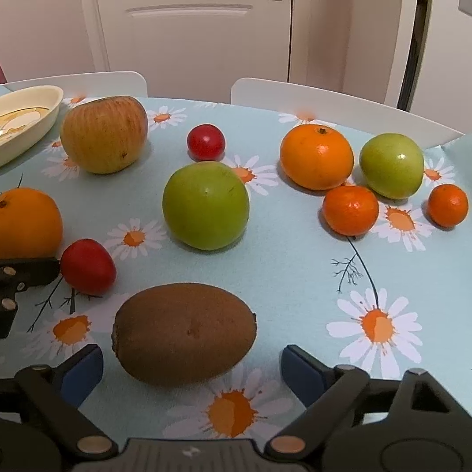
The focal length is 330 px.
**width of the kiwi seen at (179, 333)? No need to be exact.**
2 inches

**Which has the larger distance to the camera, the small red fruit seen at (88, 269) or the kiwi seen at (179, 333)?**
the small red fruit

